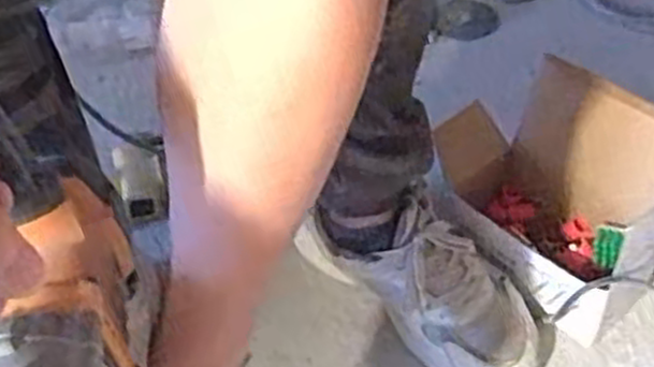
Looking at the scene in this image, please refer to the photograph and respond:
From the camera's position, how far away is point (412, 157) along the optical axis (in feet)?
2.306

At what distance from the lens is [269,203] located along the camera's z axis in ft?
1.223

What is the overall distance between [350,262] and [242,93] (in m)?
0.412

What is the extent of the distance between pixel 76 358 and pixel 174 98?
0.389ft

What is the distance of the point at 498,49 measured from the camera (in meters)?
1.151

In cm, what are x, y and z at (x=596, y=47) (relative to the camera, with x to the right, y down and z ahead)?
(36.6, -18.5, 111.7)

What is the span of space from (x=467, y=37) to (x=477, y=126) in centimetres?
33.5

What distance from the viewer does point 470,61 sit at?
1.152 meters

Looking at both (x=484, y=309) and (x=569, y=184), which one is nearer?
(x=484, y=309)

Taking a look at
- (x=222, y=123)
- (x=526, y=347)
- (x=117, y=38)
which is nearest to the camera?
(x=222, y=123)

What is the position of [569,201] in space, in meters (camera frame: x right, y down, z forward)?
(0.243, 0.017, 0.814)

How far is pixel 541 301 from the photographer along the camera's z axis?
0.776 meters

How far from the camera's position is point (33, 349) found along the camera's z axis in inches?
13.66

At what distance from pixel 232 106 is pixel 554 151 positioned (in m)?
0.541

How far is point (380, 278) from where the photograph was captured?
29.19 inches

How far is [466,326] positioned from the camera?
0.723m

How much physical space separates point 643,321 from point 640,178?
0.454 feet

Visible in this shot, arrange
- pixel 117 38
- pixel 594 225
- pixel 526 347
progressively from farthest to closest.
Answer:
pixel 117 38 → pixel 594 225 → pixel 526 347

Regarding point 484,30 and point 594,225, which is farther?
point 484,30

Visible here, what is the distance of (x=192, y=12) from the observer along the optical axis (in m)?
0.346

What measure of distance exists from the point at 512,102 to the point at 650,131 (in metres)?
0.377

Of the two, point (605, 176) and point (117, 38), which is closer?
point (605, 176)

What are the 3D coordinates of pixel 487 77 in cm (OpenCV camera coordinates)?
(22.0, -14.5, 113.6)
